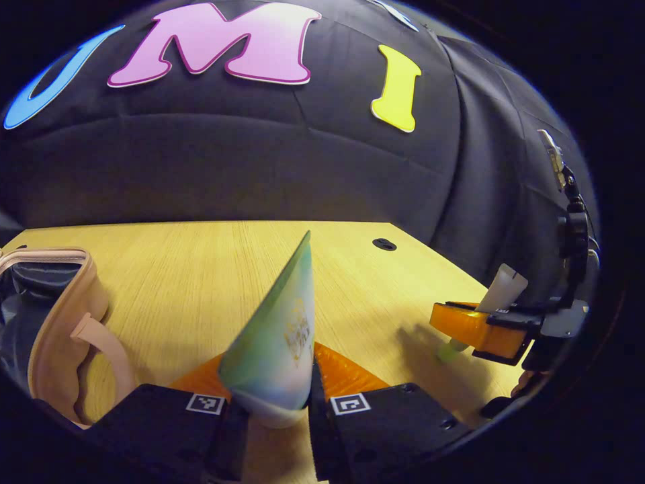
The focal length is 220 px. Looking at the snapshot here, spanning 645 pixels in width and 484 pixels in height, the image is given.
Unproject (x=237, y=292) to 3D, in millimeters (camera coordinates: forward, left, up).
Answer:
(257, 109, -76)

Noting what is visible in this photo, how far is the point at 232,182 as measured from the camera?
372mm

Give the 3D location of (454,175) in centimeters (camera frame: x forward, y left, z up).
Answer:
(61.1, -47.1, 25.6)

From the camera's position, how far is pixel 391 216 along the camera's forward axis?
1.967 ft

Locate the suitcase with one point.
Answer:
[51, 315]

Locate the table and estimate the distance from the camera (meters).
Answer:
(173, 282), 0.236 meters

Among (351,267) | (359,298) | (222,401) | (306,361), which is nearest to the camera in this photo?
(222,401)

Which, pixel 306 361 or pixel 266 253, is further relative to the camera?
pixel 266 253

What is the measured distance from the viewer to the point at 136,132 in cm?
21.7

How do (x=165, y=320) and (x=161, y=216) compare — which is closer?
(x=165, y=320)

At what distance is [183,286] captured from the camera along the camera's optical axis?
0.776ft

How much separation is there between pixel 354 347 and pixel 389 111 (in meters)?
0.526

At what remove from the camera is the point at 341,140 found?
0.404m

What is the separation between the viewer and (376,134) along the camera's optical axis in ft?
1.402

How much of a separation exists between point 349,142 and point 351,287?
13.05 inches

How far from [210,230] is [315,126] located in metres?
0.316

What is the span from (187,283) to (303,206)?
305 mm

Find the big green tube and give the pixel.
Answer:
[277,335]

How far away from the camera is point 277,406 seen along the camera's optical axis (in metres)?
0.064

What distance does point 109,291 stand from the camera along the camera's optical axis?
0.169 m
